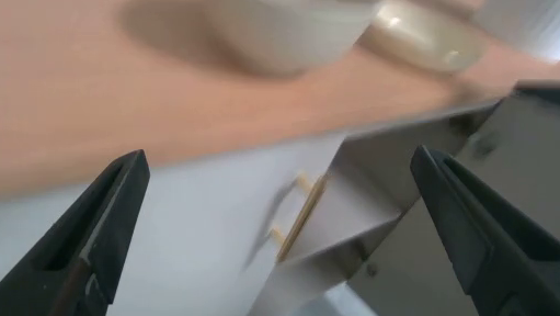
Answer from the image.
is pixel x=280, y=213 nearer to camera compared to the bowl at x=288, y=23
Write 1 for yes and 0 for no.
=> 0
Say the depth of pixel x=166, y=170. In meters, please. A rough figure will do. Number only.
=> 0.20
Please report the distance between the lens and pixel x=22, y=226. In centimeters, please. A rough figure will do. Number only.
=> 16
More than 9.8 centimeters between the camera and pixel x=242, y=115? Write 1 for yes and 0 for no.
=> 1
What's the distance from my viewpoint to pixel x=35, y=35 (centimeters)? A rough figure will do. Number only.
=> 22
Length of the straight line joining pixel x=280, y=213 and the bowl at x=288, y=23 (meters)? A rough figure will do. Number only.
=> 0.19
